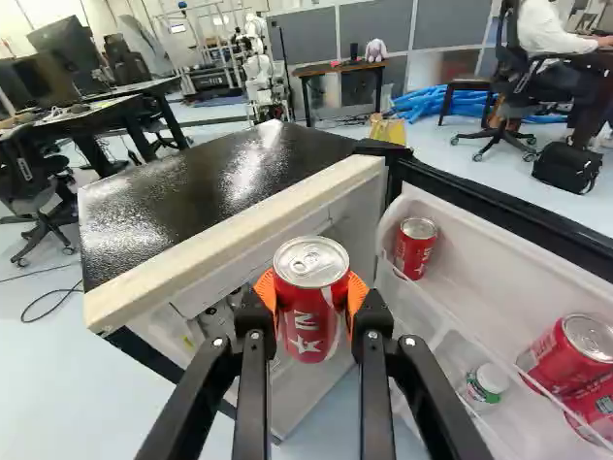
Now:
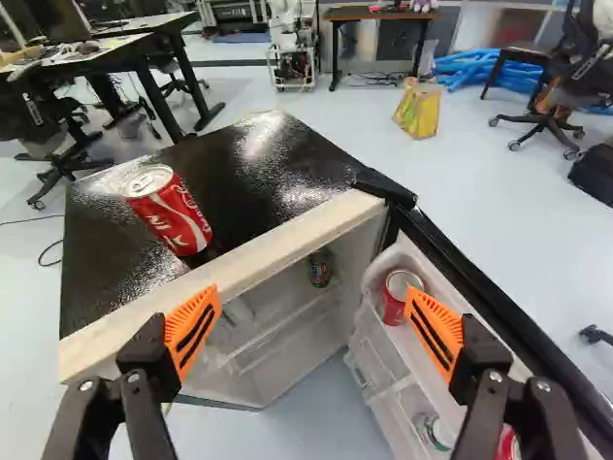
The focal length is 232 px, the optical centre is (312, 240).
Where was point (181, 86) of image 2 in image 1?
[167, 143]
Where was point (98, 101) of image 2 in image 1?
[85, 163]
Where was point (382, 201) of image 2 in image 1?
[383, 159]
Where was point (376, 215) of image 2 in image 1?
[378, 176]
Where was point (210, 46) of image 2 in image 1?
[192, 110]
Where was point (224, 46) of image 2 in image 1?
[205, 109]
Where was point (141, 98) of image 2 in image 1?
[130, 153]
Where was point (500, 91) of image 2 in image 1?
[454, 118]
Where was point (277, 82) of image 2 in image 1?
hidden
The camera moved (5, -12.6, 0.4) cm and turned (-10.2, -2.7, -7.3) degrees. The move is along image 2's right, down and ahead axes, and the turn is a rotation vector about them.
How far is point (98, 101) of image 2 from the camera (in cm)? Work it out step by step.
In image 1: (85, 163)
Lens distortion: too large to triangulate
Estimated depth ≈ 288.9 cm
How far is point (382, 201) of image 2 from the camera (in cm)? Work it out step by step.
In image 1: (383, 159)
Lens distortion: small
With the camera's turn undone = (383, 159) rotated by (10.2, 2.7, 7.3) degrees = (415, 119)
Disparity in y = 119 - 201 = -82 px
Pixels from centre = 119 - 240 = -121 px
Depth = (focal length · move down - pixels from centre · move ahead) / disparity = (232 · (-12.6) - (-121) · 0.4) / (-82) = (-2923.2 - (-48.4)) / (-82) = -2874.8 / (-82) = 35.1 cm
